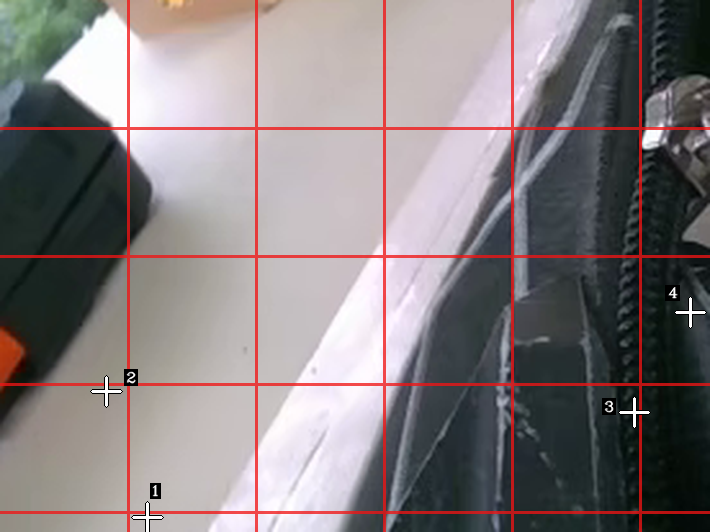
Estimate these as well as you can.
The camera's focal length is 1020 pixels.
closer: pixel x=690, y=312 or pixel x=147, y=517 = pixel x=690, y=312
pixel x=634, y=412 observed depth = 74 mm
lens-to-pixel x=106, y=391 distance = 329 mm
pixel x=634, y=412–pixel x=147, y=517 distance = 218 mm
